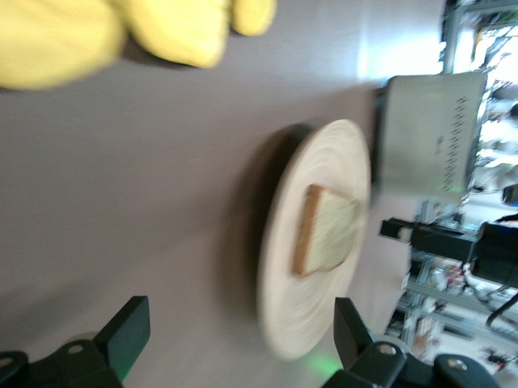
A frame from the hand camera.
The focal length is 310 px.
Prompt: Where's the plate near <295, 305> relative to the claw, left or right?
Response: Right.

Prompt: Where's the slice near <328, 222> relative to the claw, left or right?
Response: Right.

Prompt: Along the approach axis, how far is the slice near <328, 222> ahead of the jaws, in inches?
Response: 10.3 in.

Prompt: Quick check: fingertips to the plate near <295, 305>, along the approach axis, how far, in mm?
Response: 238 mm.

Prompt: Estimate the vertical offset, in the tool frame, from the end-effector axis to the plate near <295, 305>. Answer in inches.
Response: Down 3.9 in.

